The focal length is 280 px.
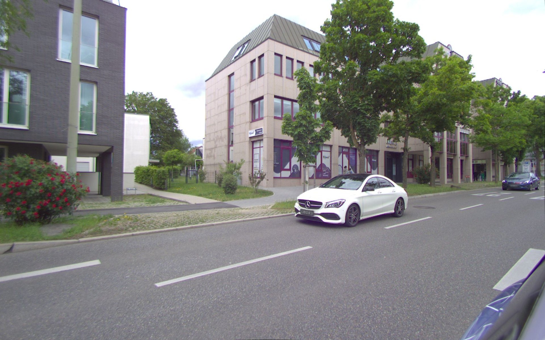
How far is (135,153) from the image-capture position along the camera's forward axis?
126 ft

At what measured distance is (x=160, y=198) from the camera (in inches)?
680

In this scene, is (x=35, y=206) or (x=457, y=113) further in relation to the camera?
(x=457, y=113)

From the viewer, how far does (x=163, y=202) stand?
47.3ft

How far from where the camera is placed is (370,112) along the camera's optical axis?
16.4 metres

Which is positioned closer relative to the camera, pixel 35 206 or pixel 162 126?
pixel 35 206

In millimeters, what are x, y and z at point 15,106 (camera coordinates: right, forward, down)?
(-11927, 13241, -2742)

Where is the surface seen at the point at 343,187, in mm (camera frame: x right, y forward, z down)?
(2224, 8413, 594)

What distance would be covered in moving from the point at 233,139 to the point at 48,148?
1334cm

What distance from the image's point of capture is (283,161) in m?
22.7

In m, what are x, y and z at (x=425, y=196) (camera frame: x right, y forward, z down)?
(8.99, 16.20, 1.63)

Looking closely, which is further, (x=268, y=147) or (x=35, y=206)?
(x=268, y=147)

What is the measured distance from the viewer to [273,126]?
21597 mm

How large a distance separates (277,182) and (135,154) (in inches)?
986

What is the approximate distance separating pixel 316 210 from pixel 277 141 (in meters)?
14.9

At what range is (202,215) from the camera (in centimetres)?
932

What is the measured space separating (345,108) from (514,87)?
3602 cm

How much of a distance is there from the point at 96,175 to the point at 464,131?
41.2m

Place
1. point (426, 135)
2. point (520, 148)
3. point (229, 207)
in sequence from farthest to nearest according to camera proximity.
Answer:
point (520, 148) → point (426, 135) → point (229, 207)

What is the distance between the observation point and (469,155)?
120ft

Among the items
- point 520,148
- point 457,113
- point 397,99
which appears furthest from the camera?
point 520,148

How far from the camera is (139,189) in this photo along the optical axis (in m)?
24.4

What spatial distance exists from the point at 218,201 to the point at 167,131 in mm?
47608
